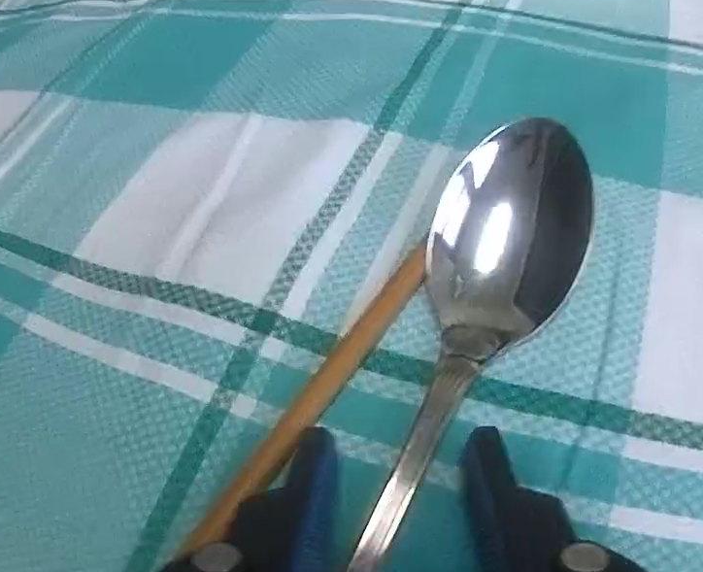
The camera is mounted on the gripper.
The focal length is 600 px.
Q: What is the distance between the camera and pixel (x=32, y=89)?
A: Roughly 25.5cm.
Q: At what distance from the camera does pixel (x=466, y=567) appear?
A: Roughly 10.8cm.
Q: Find out if pixel (x=207, y=364) is farther than 6.9cm from the camera
Return a boolean.
A: True
Q: Pixel (x=207, y=364) is how far from pixel (x=583, y=562)?
A: Roughly 10.1cm.
Q: What's the length of the vector from pixel (x=680, y=26) to pixel (x=32, y=89)?
A: Roughly 30.5cm.
Q: For this image, is the camera closer to pixel (x=324, y=259) or not, when compared with pixel (x=680, y=26)? Return a boolean.
A: True
Q: Tell me which of pixel (x=298, y=425) and pixel (x=583, y=562) sits nearer to the lens.
A: Pixel (x=583, y=562).
Q: If I drew a straight line from pixel (x=298, y=425) to pixel (x=324, y=259), how long would it be?
A: Roughly 4.9cm.
